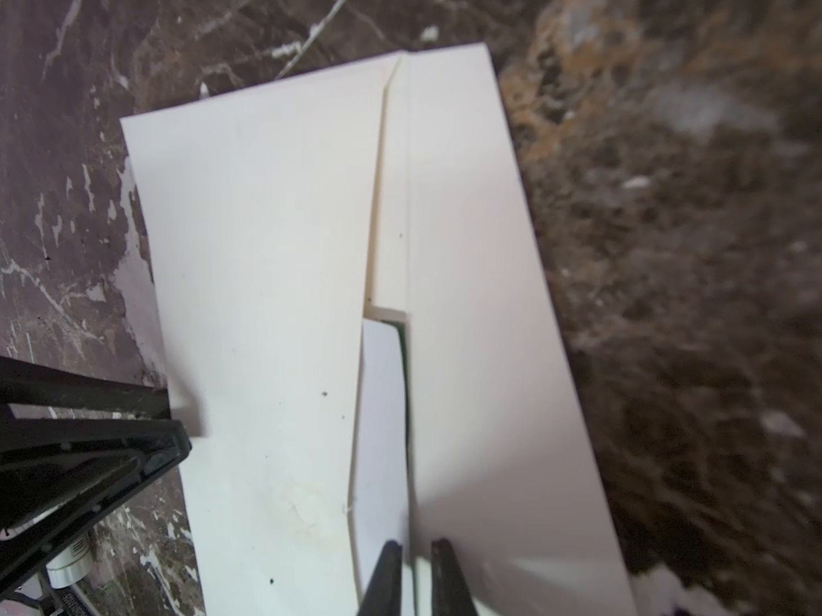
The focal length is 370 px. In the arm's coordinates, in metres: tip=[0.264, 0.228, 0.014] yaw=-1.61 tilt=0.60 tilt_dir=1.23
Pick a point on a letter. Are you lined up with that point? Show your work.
Letter: pixel (381, 416)
Where the gripper would land if it went straight down: (416, 524)
Gap right in the picture ~ -0.012 m
Gap up in the picture ~ 0.026 m
Picture right, in the arm's axes = (cos(yaw), sin(yaw)) = (cos(-1.61), sin(-1.61)) = (-0.039, -0.999)
Picture up, in the arm's axes = (-sin(yaw), cos(yaw)) = (0.999, -0.039)
Move = gap right * picture right + gap up * picture up = -0.012 * (-0.039, -0.999) + 0.026 * (0.999, -0.039) = (0.026, 0.011) m
New position = tip + move = (0.264, 0.228) + (0.026, 0.011) = (0.290, 0.239) m
Distance to move = sqrt(0.026**2 + 0.011**2) = 0.028 m
Lined up (within 0.02 m)? 0.028 >= 0.02, so no
